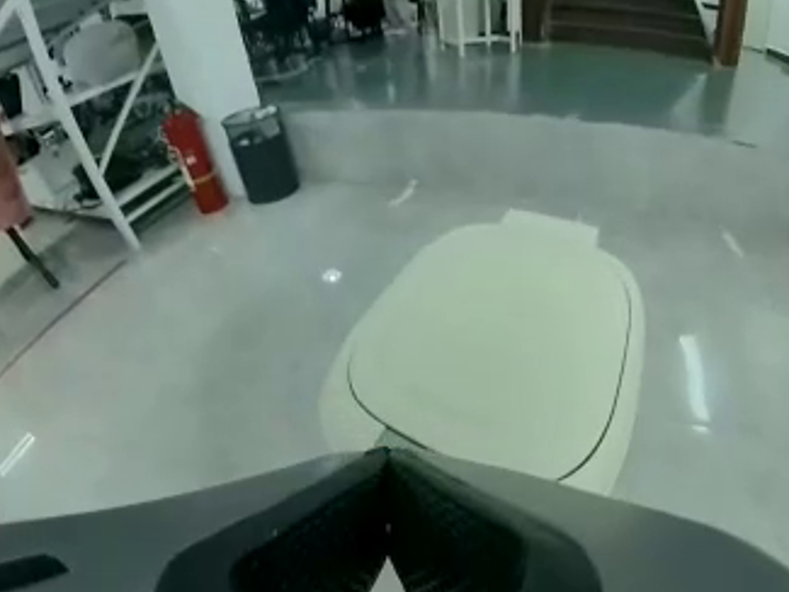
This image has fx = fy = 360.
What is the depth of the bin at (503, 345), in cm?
27.1
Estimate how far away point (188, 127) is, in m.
1.188
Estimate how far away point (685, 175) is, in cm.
87.7
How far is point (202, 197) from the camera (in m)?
1.334
